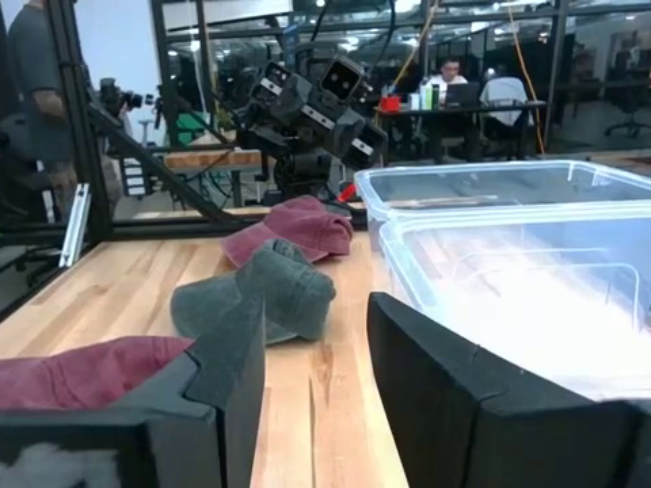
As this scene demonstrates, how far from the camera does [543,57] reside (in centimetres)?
436.3

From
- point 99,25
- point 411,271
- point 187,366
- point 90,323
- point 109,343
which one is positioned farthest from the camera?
point 99,25

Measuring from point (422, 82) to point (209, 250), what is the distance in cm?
401.4

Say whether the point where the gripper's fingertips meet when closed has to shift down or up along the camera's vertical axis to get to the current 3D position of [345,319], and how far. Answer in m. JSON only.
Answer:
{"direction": "down", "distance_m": 0.063}

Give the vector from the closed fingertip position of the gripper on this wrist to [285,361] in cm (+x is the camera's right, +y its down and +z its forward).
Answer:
(-3.9, 9.2, 30.8)

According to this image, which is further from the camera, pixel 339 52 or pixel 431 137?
pixel 431 137

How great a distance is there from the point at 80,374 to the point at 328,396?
0.646 ft

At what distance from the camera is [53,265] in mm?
679

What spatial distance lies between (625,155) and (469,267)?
5.10 meters

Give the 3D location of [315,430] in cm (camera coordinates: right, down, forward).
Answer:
(-0.8, 14.0, 33.3)

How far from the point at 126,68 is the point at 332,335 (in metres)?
3.72

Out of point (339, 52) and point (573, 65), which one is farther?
point (573, 65)

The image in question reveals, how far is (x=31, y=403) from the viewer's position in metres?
0.29

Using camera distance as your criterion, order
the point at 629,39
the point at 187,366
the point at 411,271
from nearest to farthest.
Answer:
the point at 187,366 → the point at 411,271 → the point at 629,39

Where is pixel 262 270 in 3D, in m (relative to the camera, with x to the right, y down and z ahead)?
(-0.067, 0.028, 0.457)

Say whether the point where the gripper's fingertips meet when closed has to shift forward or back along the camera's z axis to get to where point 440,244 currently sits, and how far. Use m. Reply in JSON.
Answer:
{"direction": "forward", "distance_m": 0.232}

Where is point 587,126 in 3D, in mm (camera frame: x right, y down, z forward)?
(2574, -1158, 4604)

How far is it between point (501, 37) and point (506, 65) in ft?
0.87

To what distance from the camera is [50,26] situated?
62.6 cm

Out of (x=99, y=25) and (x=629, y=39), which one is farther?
(x=629, y=39)

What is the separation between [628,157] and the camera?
175.02 inches

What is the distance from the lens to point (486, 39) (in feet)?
14.12

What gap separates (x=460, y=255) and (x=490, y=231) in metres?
0.03

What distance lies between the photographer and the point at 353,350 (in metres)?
0.43

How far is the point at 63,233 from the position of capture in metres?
0.74

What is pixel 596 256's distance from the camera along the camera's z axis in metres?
0.38

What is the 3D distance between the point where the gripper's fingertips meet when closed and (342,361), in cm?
32.0
